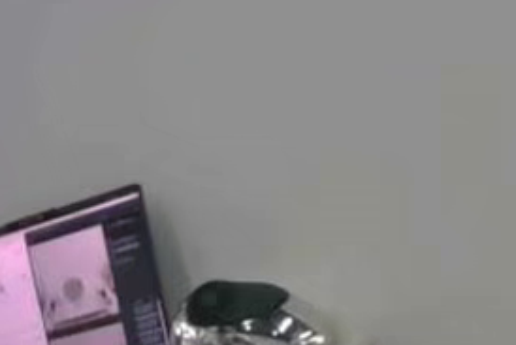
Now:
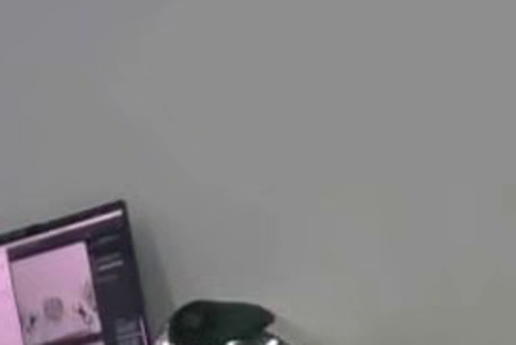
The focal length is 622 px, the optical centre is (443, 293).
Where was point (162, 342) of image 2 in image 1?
[180, 322]
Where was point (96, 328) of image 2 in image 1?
[115, 310]
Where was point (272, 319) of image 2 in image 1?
[286, 297]
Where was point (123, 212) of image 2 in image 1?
[138, 194]
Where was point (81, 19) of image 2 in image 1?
[92, 4]
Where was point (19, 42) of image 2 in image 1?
[31, 28]
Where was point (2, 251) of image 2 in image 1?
[21, 236]
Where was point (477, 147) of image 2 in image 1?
[486, 125]
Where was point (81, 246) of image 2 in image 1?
[98, 229]
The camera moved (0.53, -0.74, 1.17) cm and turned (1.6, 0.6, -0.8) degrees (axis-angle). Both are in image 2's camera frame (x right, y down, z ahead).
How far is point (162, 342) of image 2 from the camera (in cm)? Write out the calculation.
Same point in image 1: (180, 322)
Lens distortion: small
Corrected for the turn = (180, 322) rotated by (-1.6, -0.6, 0.8) degrees = (171, 336)
Shift in x = 171 - 162 = 9 px, too small to triangulate
Depth ≈ 72.8 cm
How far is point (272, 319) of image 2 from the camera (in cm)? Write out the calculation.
Same point in image 1: (286, 297)
Lens distortion: small
Corrected for the turn = (286, 297) rotated by (-1.6, -0.6, 0.8) degrees = (279, 312)
Shift in x = 279 - 272 = 7 px, too small to triangulate
Depth ≈ 73.5 cm
